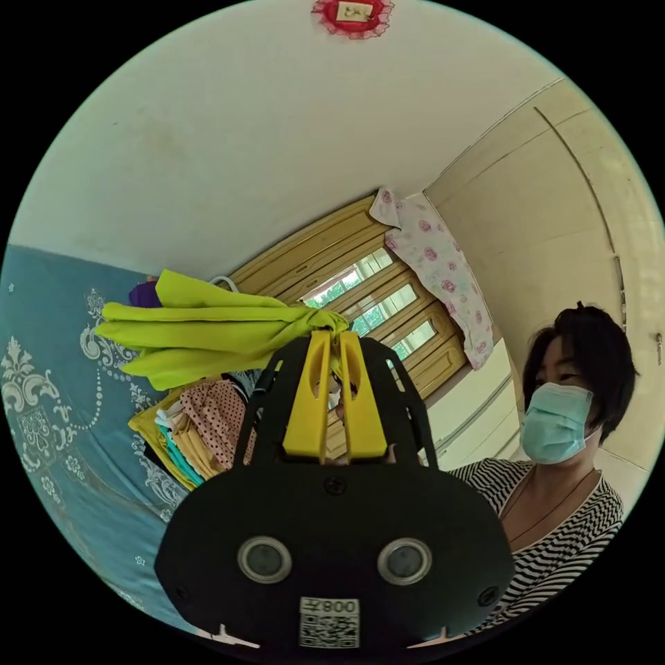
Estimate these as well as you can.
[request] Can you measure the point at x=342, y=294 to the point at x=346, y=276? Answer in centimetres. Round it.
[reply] My estimate is 15cm.
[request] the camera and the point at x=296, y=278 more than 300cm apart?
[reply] Nope
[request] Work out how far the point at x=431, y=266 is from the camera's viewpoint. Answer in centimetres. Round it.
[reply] It's 144cm away.
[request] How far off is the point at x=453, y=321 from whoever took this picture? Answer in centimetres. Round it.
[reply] It's 157cm away.
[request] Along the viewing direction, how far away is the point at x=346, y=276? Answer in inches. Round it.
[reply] Somewhere near 58in.
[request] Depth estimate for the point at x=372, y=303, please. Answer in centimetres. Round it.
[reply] The camera is 150cm from the point at x=372, y=303.
